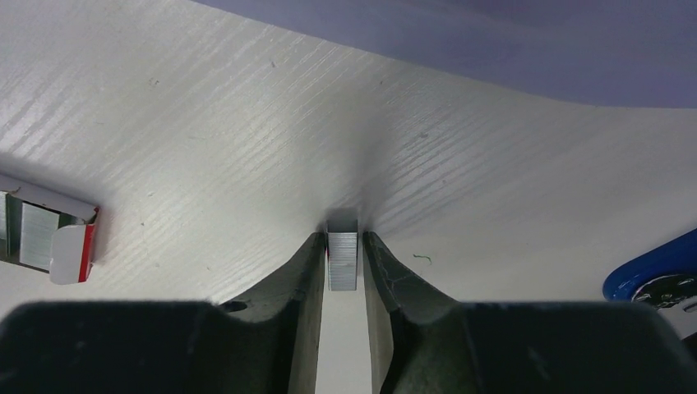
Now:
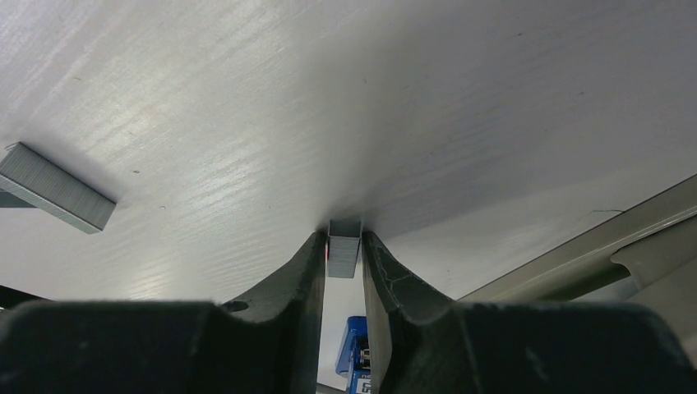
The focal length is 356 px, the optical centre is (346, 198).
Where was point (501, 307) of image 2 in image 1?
on the gripper
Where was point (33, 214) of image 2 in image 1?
out of view
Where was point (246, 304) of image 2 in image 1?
on the gripper
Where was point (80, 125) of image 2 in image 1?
hidden
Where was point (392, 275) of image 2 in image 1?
on the gripper
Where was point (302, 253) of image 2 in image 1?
on the gripper
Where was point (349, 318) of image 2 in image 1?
out of view
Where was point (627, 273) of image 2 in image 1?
out of view
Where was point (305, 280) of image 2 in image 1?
on the gripper
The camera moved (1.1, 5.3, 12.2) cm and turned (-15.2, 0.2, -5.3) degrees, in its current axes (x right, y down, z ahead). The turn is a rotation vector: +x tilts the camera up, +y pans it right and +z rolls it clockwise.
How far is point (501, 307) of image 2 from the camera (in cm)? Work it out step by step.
In image 1: it moves with the camera, so can't triangulate
Depth ≈ 3.5 cm
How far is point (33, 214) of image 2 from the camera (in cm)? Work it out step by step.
In image 1: out of view, so can't triangulate
Depth ≈ 14.7 cm
